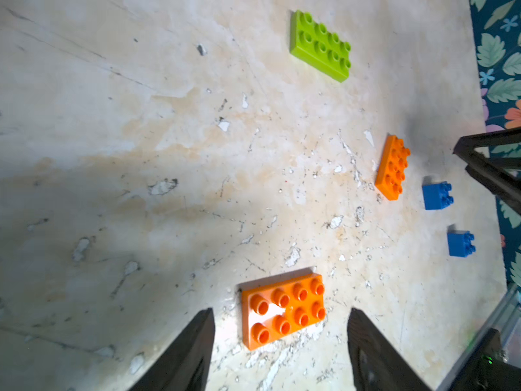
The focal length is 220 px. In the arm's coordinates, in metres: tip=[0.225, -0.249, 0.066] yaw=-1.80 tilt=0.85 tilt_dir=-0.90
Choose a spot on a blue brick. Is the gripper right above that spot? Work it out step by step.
Blue brick: pixel (436, 197)
Going straight down, the gripper lands at: (234, 293)
Offset right in the image ≈ 0.274 m
Offset up in the image ≈ 0.078 m
Image right, in the arm's axes = (cos(yaw), sin(yaw)) = (cos(-1.80), sin(-1.80)) = (-0.227, -0.974)
Image up, in the arm's axes = (-sin(yaw), cos(yaw)) = (0.974, -0.227)
Move = offset right * image right + offset up * image up = 0.274 * (-0.227, -0.974) + 0.078 * (0.974, -0.227) = (0.014, -0.285) m
Target = tip + move = (0.225, -0.249) + (0.014, -0.285) = (0.239, -0.534) m
Distance to move = sqrt(0.014^2 + (-0.285)^2) = 0.285 m
Lined up (within 0.02 m)? 0.285 >= 0.02, so no
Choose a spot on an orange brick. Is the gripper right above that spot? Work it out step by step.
Orange brick: pixel (282, 307)
Going straight down, the gripper lands at: (234, 293)
Offset right in the image ≈ 0.028 m
Offset up in the image ≈ -0.010 m
Image right, in the arm's axes = (cos(yaw), sin(yaw)) = (cos(-1.80), sin(-1.80)) = (-0.227, -0.974)
Image up, in the arm's axes = (-sin(yaw), cos(yaw)) = (0.974, -0.227)
Move = offset right * image right + offset up * image up = 0.028 * (-0.227, -0.974) + (-0.010) * (0.974, -0.227) = (-0.016, -0.025) m
Target = tip + move = (0.225, -0.249) + (-0.016, -0.025) = (0.209, -0.274) m
Distance to move = sqrt((-0.016)^2 + (-0.025)^2) = 0.030 m
Lined up (within 0.02 m)? 0.030 >= 0.02, so no
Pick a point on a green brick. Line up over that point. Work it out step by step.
Green brick: pixel (317, 46)
Going straight down, the gripper lands at: (234, 293)
Offset right in the image ≈ 0.059 m
Offset up in the image ≈ 0.180 m
Image right, in the arm's axes = (cos(yaw), sin(yaw)) = (cos(-1.80), sin(-1.80)) = (-0.227, -0.974)
Image up, in the arm's axes = (-sin(yaw), cos(yaw)) = (0.974, -0.227)
Move = offset right * image right + offset up * image up = 0.059 * (-0.227, -0.974) + 0.180 * (0.974, -0.227) = (0.162, -0.098) m
Target = tip + move = (0.225, -0.249) + (0.162, -0.098) = (0.387, -0.347) m
Distance to move = sqrt(0.162^2 + (-0.098)^2) = 0.189 m
Lined up to begin with (within 0.02 m)? 0.189 >= 0.02, so no
